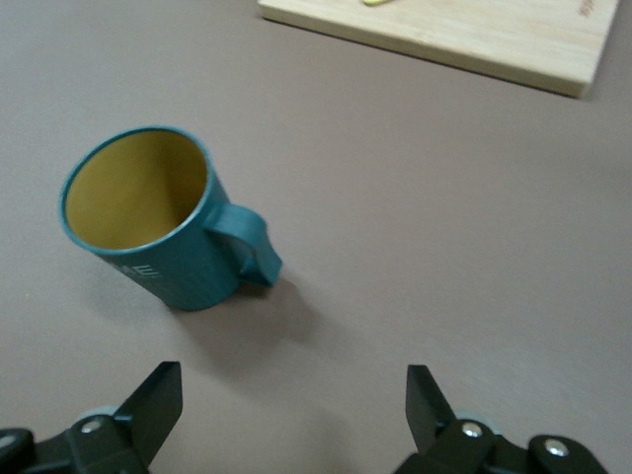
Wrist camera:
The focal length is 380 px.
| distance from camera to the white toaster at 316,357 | No white toaster in view |
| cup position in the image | 149,227 |
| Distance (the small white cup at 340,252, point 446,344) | Not in frame |
